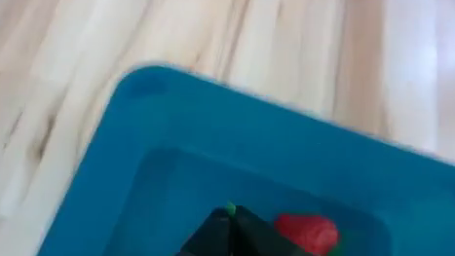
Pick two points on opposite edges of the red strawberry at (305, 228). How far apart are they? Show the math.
Real size ≈ 3.3 cm
Endpoints: (279, 216), (336, 244)
Size in pixels = √((336 - 279)² + (244 - 216)²) = 64 px
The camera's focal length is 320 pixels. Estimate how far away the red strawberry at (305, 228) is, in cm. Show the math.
Distance from the camera = focal length × real size / size in pixels = 320 × 3.3 / 64 = 16.5 cm
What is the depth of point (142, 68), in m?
0.139
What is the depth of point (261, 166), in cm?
19.6
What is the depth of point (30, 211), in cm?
17.9
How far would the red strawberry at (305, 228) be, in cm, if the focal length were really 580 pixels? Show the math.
Distance from the camera = focal length × real size / size in pixels = 580 × 3.3 / 64 = 29.9 cm
